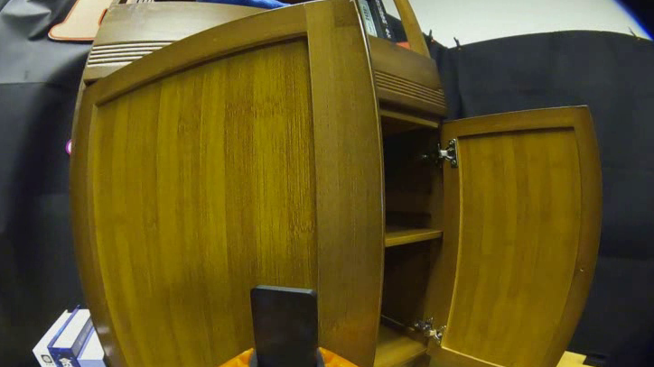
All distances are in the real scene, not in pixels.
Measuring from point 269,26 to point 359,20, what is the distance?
5.2 centimetres

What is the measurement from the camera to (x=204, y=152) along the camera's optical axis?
0.151 metres

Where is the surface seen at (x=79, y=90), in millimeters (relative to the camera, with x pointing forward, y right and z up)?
(196, -236, 121)

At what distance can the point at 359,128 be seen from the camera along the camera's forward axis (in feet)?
0.458

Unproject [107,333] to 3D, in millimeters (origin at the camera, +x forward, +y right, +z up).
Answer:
(179, -207, -157)

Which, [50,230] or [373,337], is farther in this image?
[50,230]

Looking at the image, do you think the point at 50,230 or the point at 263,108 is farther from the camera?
the point at 50,230

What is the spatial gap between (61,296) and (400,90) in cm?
79.8

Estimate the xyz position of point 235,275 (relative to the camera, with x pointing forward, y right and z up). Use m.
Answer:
(0.142, -0.049, -0.056)

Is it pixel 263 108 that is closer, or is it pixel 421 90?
pixel 263 108

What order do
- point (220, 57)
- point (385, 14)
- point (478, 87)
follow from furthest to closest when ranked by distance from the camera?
point (478, 87) > point (385, 14) > point (220, 57)

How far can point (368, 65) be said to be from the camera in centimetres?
13.9

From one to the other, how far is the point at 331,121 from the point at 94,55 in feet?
0.896

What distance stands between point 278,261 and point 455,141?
16.09 inches

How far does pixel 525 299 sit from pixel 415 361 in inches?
12.04

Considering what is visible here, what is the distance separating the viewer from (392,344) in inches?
19.84

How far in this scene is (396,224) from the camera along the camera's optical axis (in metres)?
0.563

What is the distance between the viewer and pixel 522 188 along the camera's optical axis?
0.356 m

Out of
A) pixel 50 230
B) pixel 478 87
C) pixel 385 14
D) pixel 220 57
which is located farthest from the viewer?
pixel 478 87

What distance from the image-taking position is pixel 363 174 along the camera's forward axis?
0.453 feet

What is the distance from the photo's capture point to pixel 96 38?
20.2 cm

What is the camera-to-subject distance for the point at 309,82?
0.146m

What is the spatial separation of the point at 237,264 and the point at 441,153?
420 mm
